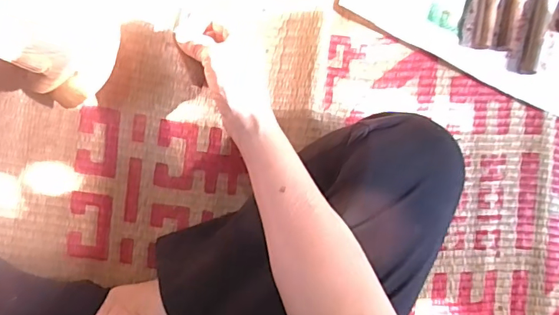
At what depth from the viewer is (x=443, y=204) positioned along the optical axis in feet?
1.420

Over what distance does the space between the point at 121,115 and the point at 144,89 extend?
0.038 m

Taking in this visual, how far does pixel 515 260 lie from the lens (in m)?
0.572

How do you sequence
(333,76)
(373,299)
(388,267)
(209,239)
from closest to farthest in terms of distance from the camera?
(373,299) < (388,267) < (209,239) < (333,76)

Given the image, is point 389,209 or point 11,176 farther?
point 11,176

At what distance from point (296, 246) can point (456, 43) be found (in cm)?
33.7

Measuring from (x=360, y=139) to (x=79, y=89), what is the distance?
278mm

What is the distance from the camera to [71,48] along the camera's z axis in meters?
0.424

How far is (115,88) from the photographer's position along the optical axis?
1.643ft

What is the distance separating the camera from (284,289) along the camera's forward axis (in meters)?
0.378

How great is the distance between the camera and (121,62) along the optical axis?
19.73 inches

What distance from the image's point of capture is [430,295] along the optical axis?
557 millimetres

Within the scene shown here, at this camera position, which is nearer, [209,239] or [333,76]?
[209,239]

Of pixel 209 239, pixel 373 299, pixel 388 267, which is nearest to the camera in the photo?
pixel 373 299

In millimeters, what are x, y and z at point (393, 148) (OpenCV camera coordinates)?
(102, -8, 419)

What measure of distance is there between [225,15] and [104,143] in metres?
0.197

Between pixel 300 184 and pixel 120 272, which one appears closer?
pixel 300 184

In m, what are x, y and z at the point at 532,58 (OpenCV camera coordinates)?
(0.291, -0.113, 0.548)

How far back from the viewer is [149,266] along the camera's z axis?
1.649 ft

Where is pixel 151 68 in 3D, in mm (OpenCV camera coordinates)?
(-142, -98, 507)

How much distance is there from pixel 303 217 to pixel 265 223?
0.126ft

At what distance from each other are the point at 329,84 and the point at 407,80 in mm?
93

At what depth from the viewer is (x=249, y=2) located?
52.4 centimetres
